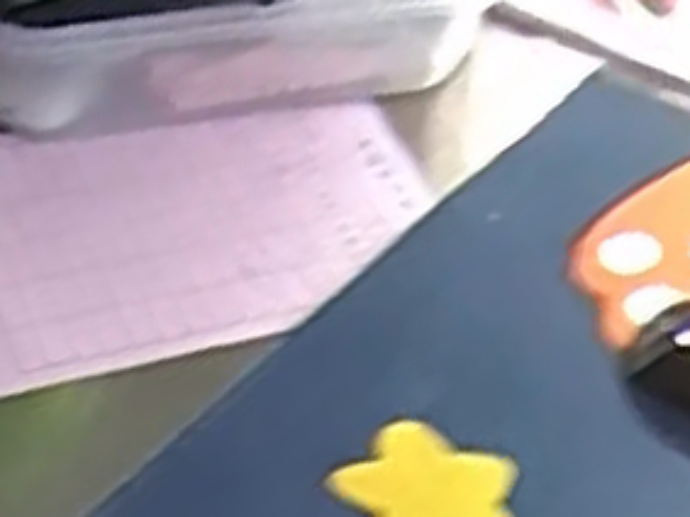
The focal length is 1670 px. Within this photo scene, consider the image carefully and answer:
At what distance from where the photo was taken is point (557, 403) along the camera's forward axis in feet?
1.892

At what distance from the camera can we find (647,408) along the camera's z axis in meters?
0.581

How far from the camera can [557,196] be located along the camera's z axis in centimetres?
66.3

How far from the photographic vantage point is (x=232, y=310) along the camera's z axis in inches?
23.84

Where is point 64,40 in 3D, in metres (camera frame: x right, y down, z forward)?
(-0.109, -0.085, 0.637)

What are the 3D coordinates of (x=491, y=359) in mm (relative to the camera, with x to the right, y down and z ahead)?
(50, 35, 589)

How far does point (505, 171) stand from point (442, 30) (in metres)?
0.071

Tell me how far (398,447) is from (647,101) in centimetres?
22.6

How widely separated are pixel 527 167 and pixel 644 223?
53 mm

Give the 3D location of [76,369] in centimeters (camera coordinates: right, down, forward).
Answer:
(-9.4, 3.9, 58.2)

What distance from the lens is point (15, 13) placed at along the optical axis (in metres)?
0.609

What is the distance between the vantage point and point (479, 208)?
2.138ft

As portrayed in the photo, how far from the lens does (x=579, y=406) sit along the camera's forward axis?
0.577 meters

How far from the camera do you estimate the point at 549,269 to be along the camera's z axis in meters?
0.631

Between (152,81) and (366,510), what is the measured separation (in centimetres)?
22.2

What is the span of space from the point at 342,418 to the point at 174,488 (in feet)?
0.215

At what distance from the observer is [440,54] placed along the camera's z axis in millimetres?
706
